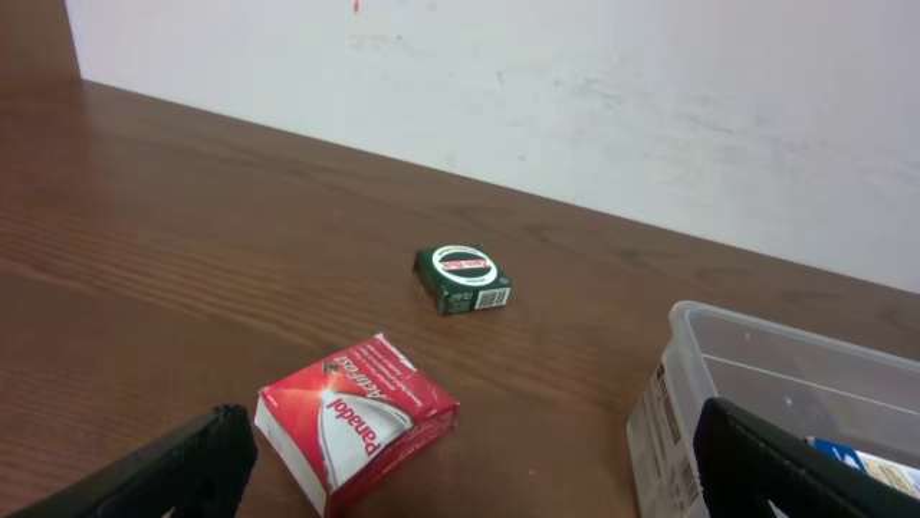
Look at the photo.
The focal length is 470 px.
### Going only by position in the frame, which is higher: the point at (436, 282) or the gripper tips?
the point at (436, 282)

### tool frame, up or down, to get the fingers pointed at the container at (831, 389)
down

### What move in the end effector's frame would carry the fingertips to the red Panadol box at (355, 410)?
2.2in left, 4.1in down, 4.4in forward

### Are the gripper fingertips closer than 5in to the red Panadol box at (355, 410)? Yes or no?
no

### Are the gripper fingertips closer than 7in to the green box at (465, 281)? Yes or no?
no

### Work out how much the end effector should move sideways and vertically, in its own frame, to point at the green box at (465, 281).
0.1in right, 4.2in down

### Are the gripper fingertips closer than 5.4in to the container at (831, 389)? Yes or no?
no

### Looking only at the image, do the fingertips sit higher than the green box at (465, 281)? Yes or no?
no

